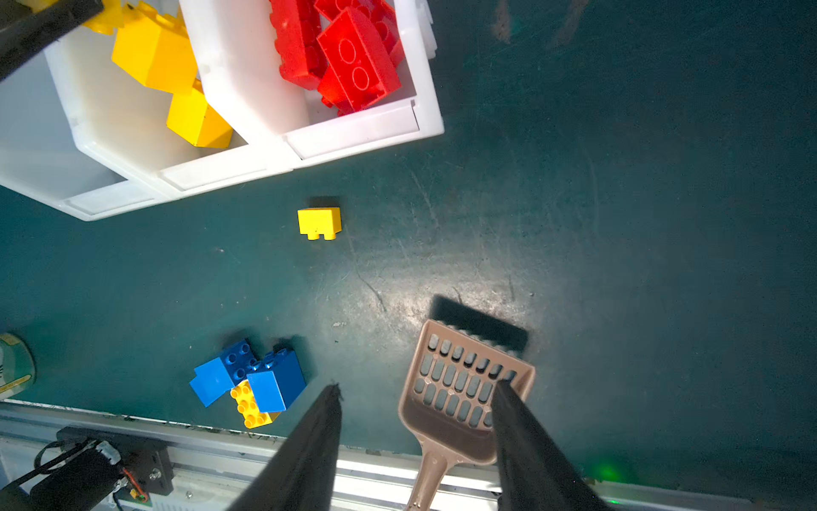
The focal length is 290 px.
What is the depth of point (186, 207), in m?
0.29
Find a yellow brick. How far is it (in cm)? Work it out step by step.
Pixel: (242, 394)
Endpoints: (232, 389), (266, 423)
Span in pixels = sqrt((266 - 232)**2 + (423 - 389)**2) = 48 px
True span ~ 4.7 cm
Distance from the camera = focal length * true span / span in pixels = 290 * 4.7 / 48 = 28.4 cm
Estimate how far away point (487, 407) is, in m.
0.24
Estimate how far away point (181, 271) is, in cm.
30.5
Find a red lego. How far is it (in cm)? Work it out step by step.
Pixel: (350, 41)
Endpoints: (332, 69), (383, 44)
Span in pixels = sqrt((383 - 332)**2 + (69 - 44)**2) = 57 px
True span ~ 3.6 cm
Distance from the camera = focal length * true span / span in pixels = 290 * 3.6 / 57 = 18.3 cm
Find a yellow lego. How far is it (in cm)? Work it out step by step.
Pixel: (319, 220)
Endpoints: (299, 224), (340, 223)
Span in pixels = sqrt((340 - 299)**2 + (224 - 223)**2) = 41 px
True span ~ 3.5 cm
Distance from the camera = focal length * true span / span in pixels = 290 * 3.5 / 41 = 24.8 cm
